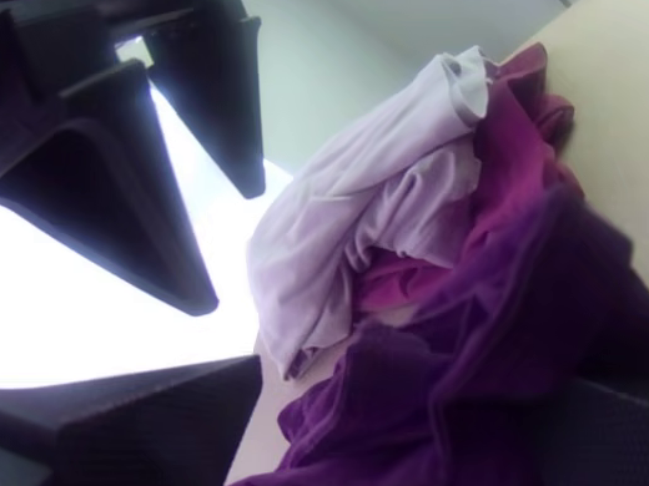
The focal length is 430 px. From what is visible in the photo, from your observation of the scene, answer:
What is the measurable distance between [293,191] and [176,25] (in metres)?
0.211

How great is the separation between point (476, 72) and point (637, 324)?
0.657ft

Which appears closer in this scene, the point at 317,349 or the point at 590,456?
the point at 590,456

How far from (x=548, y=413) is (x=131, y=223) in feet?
0.357

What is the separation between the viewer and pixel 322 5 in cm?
138.9

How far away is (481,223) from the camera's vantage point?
20.9cm

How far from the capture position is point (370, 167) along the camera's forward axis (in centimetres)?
24.1

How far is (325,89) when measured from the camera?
1.191 m

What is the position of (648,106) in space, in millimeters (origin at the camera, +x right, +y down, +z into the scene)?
(162, -73, 167)

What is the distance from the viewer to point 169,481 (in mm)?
67

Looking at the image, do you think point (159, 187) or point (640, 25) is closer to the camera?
point (159, 187)

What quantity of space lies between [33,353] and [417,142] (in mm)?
590

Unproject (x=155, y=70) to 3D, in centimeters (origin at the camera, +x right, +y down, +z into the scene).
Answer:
(-7.5, -7.5, 16.7)

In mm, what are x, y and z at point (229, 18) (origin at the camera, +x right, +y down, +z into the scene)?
(-42, -93, 159)

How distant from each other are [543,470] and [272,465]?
0.954ft

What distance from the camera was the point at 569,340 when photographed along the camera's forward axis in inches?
2.82

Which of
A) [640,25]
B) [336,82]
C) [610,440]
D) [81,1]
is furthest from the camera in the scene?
[336,82]

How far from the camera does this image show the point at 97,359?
560 mm

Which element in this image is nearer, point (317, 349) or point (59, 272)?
point (317, 349)

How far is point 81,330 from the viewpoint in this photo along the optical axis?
56.3 centimetres

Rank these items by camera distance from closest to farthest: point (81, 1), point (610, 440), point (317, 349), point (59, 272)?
point (610, 440), point (81, 1), point (317, 349), point (59, 272)

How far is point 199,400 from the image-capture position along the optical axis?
79 millimetres

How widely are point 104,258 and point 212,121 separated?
0.297ft
